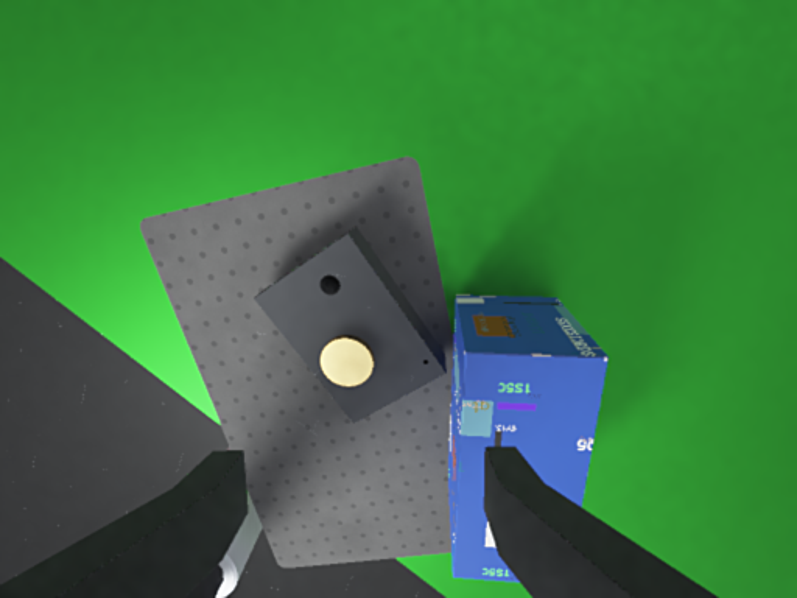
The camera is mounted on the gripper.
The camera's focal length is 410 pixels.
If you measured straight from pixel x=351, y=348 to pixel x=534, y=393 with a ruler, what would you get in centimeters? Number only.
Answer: 13.5
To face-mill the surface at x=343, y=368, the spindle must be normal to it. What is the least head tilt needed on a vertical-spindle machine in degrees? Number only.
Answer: 0
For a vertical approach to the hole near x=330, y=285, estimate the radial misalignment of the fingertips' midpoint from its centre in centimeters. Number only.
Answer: 5.6
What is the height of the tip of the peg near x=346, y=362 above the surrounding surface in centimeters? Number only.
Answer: 0.8
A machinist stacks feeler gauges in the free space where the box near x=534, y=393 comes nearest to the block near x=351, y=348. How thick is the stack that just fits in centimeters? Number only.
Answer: 0.6
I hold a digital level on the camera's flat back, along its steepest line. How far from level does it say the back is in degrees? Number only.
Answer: 19
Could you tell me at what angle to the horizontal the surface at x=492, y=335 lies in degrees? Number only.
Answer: 90
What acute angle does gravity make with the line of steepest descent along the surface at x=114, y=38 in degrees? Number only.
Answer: 90
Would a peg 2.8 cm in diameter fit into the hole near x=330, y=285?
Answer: No
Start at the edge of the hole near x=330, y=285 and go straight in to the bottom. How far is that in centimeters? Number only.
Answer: 2.6
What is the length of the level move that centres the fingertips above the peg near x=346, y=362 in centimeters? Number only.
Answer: 7.7
